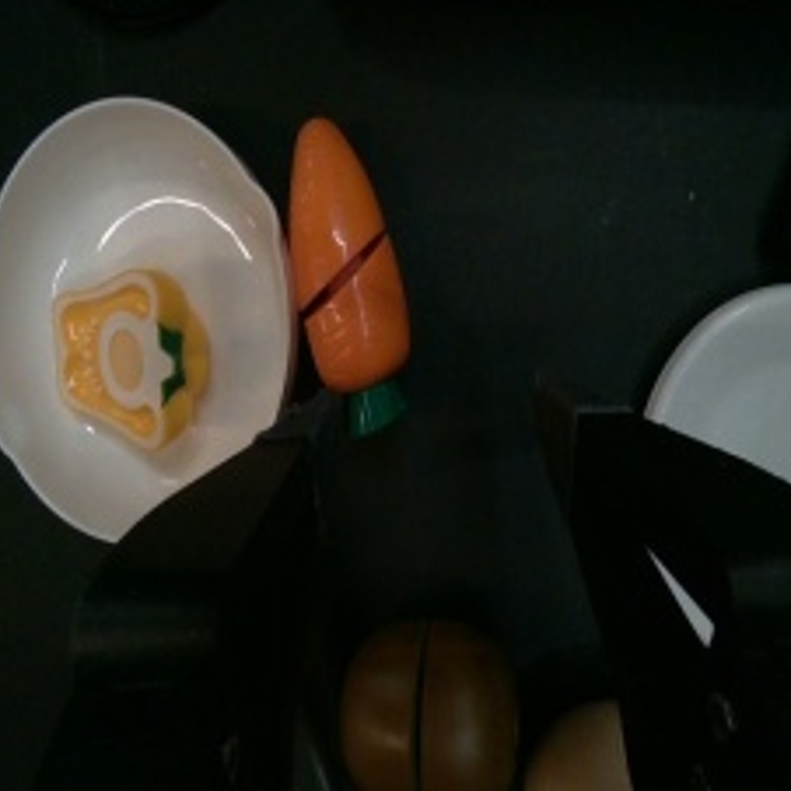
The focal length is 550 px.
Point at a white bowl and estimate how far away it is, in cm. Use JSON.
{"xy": [117, 187], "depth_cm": 20.9}
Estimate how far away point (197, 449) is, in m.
0.215
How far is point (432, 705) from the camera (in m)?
0.173
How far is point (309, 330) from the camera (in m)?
0.182
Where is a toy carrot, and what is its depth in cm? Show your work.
Pixel: (348, 285)
Opposite edges: (294, 285), (397, 265)
Apparent span = sqrt((397 - 294)^2 + (285 - 265)^2) = 105 px
Real span ≈ 3.4 cm
Distance = focal length * real span / apparent span = 550 * 3.4 / 105 = 17.8 cm
